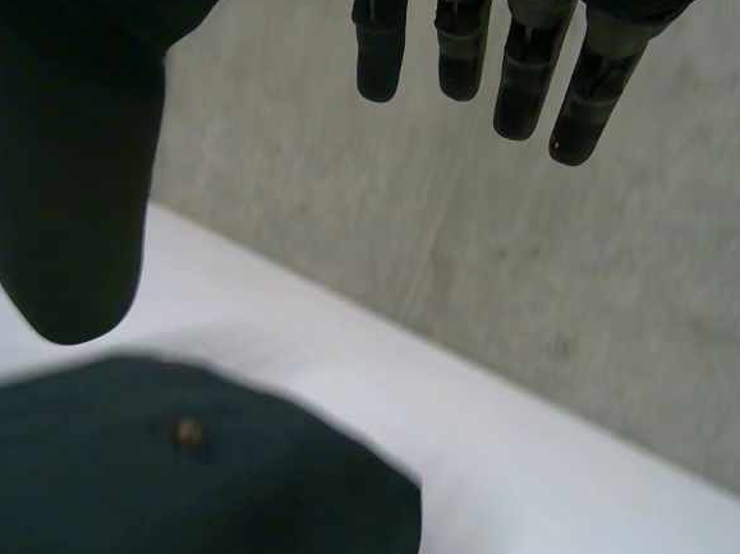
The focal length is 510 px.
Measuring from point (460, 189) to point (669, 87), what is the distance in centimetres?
24.9

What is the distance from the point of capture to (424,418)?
1.694 feet

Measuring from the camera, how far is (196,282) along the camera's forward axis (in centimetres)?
64.9

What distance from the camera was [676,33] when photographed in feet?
1.72

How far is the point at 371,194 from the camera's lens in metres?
0.71

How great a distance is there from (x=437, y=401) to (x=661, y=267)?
288 millimetres

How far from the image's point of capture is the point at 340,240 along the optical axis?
2.442 feet

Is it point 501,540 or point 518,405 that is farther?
point 518,405

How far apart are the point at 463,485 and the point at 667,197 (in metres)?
0.38

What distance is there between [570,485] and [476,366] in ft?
0.66

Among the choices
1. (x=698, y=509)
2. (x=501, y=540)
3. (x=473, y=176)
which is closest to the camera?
(x=501, y=540)

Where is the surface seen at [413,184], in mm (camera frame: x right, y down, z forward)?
(58, -125, 681)

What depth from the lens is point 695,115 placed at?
1.726 feet

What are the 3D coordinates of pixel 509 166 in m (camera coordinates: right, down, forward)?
(0.171, -0.136, 0.621)

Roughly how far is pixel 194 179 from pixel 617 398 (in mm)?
727

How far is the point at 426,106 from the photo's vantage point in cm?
66.1

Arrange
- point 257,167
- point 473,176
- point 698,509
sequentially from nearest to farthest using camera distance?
point 698,509 → point 473,176 → point 257,167

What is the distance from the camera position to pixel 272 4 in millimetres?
754

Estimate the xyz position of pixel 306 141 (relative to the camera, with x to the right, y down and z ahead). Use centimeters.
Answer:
(-9.6, -20.4, 75.2)

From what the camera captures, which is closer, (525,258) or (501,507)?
(501,507)

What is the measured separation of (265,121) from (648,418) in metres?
0.66

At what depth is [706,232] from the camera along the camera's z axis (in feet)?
1.75

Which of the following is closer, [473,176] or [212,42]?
[473,176]
